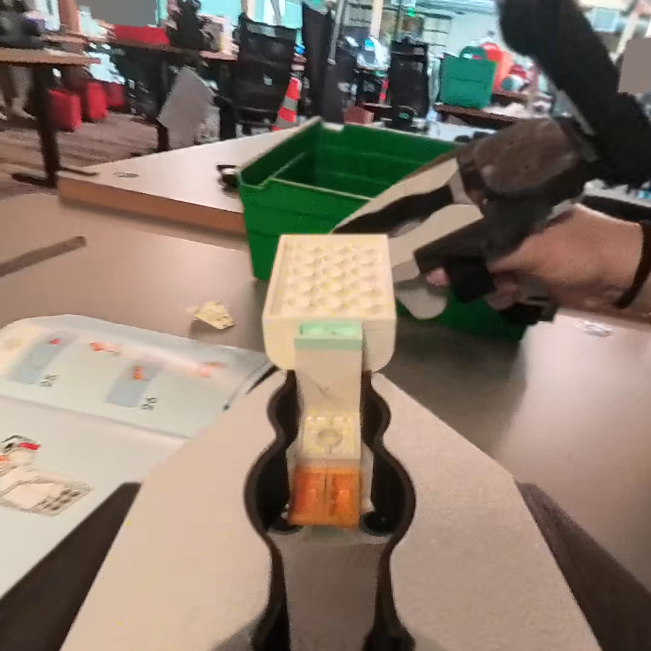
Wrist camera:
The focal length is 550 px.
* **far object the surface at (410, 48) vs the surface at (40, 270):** The surface at (410, 48).
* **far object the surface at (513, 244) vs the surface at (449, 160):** The surface at (449, 160).
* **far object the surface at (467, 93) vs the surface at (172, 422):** The surface at (467, 93).
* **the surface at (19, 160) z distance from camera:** 411.6 centimetres.
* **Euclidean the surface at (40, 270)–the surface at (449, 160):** 37.5 centimetres.
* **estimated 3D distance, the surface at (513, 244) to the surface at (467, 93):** 399.2 centimetres.
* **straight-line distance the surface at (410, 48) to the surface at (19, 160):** 281.1 centimetres.
